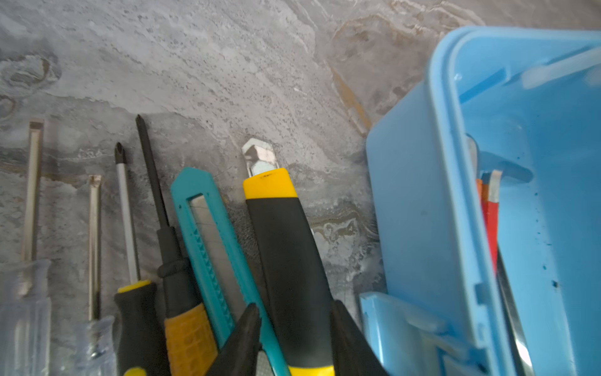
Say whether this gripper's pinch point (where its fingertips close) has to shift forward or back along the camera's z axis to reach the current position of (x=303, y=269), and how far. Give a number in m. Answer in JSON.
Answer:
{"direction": "forward", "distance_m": 0.026}

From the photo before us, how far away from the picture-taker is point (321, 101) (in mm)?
148

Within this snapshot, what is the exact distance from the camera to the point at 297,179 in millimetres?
139

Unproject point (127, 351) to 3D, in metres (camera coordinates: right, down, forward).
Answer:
(-0.080, 0.070, 0.100)

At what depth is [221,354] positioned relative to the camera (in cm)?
6.6

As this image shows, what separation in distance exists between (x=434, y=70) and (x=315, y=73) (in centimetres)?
8.8

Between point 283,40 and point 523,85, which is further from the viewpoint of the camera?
point 283,40

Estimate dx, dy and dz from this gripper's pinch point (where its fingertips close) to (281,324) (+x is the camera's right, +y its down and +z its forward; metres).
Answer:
(-0.006, 0.015, 0.019)

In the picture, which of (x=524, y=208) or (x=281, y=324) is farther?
(x=524, y=208)

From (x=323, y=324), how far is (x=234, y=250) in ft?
0.204

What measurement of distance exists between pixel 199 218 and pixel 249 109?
0.238 feet

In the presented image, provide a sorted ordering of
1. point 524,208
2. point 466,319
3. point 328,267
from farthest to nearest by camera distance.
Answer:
point 524,208 → point 328,267 → point 466,319

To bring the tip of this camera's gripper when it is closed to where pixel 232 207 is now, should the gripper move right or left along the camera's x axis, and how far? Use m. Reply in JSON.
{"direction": "left", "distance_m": 0.038}

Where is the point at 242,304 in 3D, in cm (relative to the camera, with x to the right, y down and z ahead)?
(-3.0, 5.9, 12.2)

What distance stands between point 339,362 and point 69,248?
0.147m

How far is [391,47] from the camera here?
6.38 inches

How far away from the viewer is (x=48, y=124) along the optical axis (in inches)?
4.71

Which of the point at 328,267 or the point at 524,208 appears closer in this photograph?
the point at 328,267

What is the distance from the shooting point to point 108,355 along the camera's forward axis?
10.7 cm

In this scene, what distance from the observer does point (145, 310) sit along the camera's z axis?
107 millimetres

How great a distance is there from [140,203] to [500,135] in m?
0.262

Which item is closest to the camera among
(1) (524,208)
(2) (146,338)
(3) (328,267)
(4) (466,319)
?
(4) (466,319)

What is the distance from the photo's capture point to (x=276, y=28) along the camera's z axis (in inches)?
5.84

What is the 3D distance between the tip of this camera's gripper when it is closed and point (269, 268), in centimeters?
2.8

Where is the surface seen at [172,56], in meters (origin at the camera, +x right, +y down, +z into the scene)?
(-0.078, -0.082, 0.135)

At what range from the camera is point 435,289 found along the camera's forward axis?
0.091 m

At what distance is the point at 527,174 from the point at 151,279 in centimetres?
26.1
